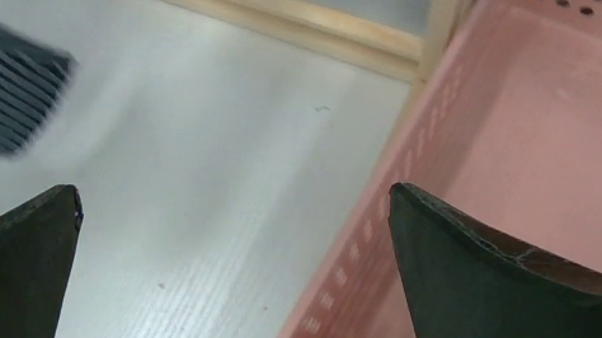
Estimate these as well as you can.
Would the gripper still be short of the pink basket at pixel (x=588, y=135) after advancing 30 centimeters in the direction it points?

no

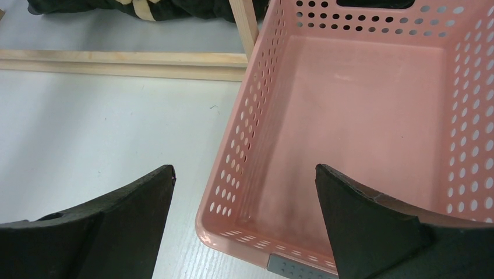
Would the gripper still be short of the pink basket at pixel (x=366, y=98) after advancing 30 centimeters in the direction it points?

no

